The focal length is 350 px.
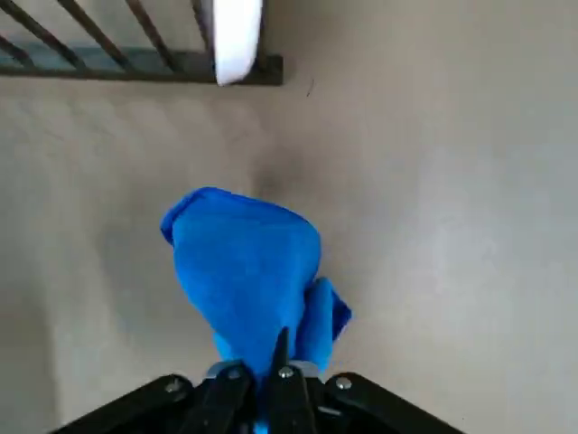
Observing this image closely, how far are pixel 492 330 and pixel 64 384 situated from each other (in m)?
0.417

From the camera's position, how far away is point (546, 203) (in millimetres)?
353

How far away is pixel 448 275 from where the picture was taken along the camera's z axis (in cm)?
34.7

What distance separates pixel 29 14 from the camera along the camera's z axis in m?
0.301

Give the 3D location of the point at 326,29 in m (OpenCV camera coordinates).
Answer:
(0.034, -0.176, 0.324)

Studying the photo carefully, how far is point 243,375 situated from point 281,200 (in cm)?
22.9

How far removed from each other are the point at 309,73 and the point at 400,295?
0.230 meters

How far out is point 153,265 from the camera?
1.054ft

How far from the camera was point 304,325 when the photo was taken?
166mm

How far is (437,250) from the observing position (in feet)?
1.130

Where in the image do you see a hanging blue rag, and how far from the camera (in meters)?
(248, 272), 0.159 meters

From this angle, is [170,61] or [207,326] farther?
[207,326]

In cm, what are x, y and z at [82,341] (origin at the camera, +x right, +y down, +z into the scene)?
(-19.1, 11.3, 31.9)

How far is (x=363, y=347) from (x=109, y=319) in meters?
0.242

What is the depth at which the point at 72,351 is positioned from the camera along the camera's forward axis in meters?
0.319

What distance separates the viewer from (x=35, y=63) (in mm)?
294

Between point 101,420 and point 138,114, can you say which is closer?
point 101,420

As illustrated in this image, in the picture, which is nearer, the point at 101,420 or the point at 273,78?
the point at 101,420
